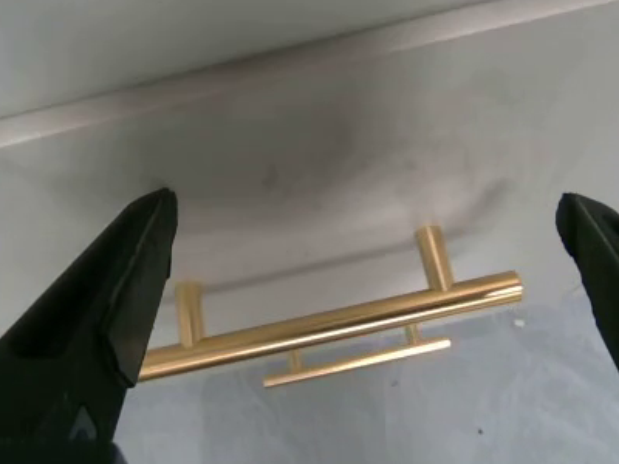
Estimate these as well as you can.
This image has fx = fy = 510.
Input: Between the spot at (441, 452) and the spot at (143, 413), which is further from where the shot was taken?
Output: the spot at (143, 413)
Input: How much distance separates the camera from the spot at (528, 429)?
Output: roughly 22.7 inches
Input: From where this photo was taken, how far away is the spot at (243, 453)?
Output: roughly 25.3 inches
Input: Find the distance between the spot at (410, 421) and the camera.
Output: roughly 23.9 inches
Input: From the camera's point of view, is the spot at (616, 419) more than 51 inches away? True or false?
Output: false
